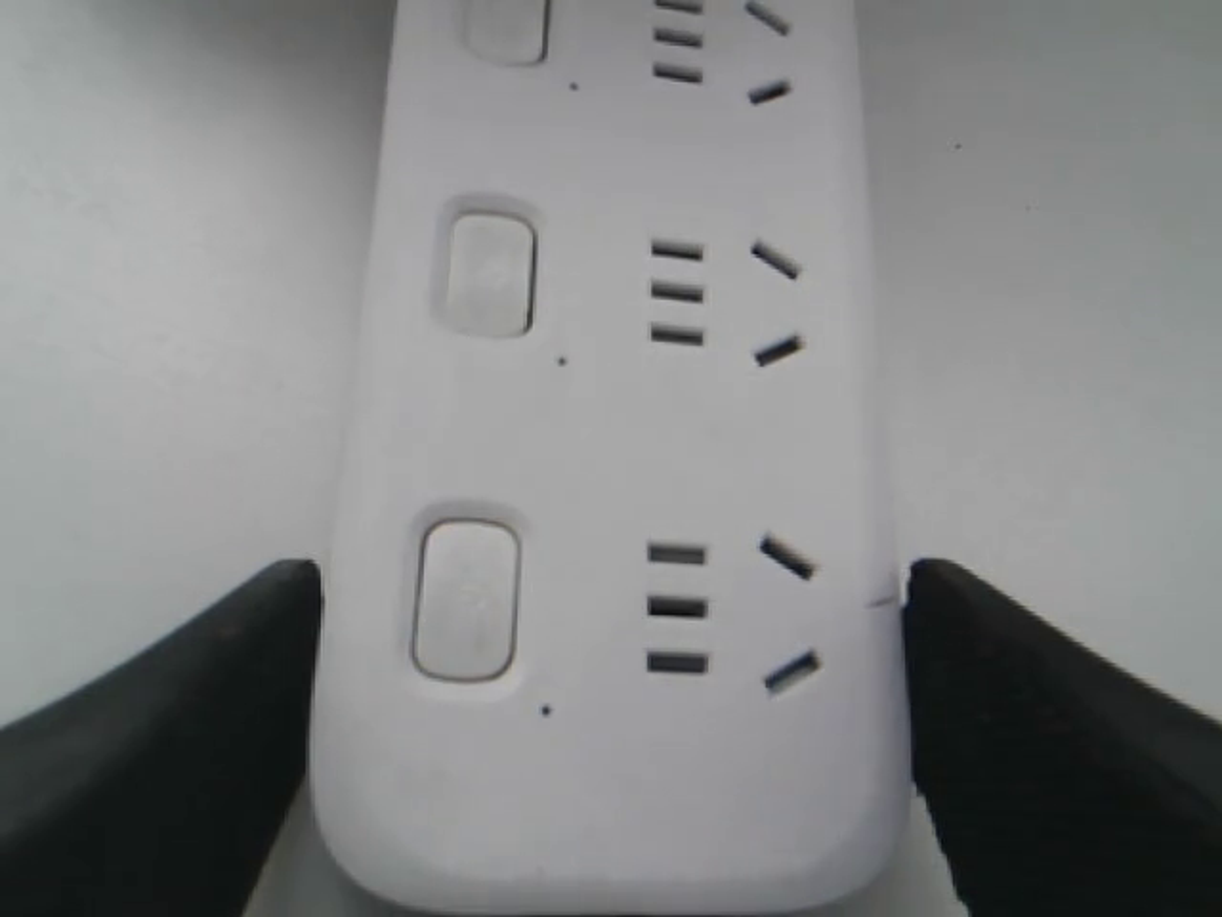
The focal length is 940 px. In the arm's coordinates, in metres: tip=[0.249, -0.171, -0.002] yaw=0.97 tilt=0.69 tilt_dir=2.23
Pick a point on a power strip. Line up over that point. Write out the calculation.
Power strip: at (608, 692)
Spot straight below the gripper: (620, 666)
Gap right in the image ~ -0.004 m
Gap up in the image ~ -0.003 m
Image right, in the arm's axes = (cos(yaw), sin(yaw)) = (cos(0.97), sin(0.97)) = (0.565, 0.825)
Image up, in the arm's axes = (-sin(yaw), cos(yaw)) = (-0.825, 0.565)
Move = gap right * image right + gap up * image up = -0.004 * (0.565, 0.825) + (-0.003) * (-0.825, 0.565) = (0.000, -0.005) m
New position = tip + move = (0.249, -0.171) + (0.000, -0.005) = (0.249, -0.176) m
Length of the move = sqrt(0.000**2 + (-0.005)**2) = 0.005 m
Lined up before the move (within 0.02 m)? 0.005 < 0.02, so yes
